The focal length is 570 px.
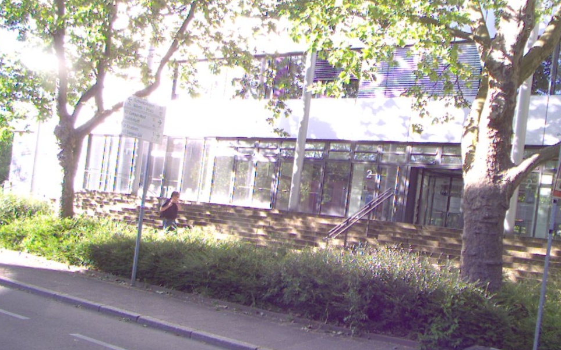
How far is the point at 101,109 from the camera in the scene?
15.9 meters

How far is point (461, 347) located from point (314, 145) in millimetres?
23111

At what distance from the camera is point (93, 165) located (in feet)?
112

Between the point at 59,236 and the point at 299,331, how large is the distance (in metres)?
7.20

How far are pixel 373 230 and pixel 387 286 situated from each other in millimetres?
9153

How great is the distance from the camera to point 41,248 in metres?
13.4

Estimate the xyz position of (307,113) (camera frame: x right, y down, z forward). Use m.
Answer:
(1.00, -2.09, 20.76)

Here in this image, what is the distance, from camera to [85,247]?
41.3 feet

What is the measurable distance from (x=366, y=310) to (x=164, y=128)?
5555mm

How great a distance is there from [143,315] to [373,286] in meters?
3.54

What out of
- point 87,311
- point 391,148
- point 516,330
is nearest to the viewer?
point 516,330

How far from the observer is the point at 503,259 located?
27.9 feet

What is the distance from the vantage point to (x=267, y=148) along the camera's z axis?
103 ft

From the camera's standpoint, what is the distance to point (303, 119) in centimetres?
2068

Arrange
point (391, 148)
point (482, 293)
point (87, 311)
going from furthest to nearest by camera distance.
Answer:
point (391, 148) → point (87, 311) → point (482, 293)

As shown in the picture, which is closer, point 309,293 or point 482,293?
point 482,293

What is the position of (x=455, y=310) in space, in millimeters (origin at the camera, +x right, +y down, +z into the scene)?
(2481, 1845, 7914)

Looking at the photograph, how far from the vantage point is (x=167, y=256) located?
38.3 ft

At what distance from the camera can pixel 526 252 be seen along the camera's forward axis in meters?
15.0

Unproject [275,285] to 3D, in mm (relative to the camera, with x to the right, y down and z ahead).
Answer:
(-77, 1823, 9701)

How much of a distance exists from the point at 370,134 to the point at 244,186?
862cm

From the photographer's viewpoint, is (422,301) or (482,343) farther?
(422,301)

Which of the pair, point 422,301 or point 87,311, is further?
point 87,311
